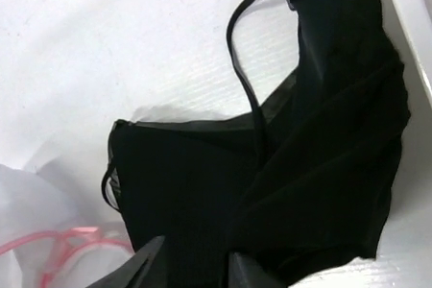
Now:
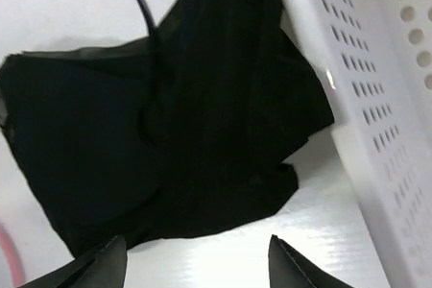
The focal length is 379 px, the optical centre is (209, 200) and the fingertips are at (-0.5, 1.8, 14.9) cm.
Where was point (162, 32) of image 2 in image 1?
[267, 109]
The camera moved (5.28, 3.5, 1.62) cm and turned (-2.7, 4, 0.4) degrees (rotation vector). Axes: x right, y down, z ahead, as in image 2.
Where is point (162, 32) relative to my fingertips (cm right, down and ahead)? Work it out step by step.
In image 1: (267, 109)
Lens distortion: small
Corrected for the turn = (267, 109) rotated by (2.7, -4, -0.4) degrees = (240, 90)
Disparity in x = 240 − 162 = 78 px
Pixels from centre = 240 − 209 = 31 px
Depth = (focal length × move right − pixels from centre × move ahead) / disparity = (379 × 5.28 − 31 × 1.62) / 78 = (2001.12 − 50.22) / 78 = 1950.9 / 78 = 25.0 cm
Right of the camera = (x − centre x) × depth / focal length = (162 − 209) × 25.0 / 379 = -3.1 cm
Down from the camera = (y − centre y) × depth / focal length = (32 − 200) × 25.0 / 379 = -11.1 cm
Offset = (right, down, depth) − fingertips = (-3.1, -11.1, 25.0) − (-0.5, 1.8, 14.9) = (-2.6, -12.9, 10.1) cm
Between the fingers? no
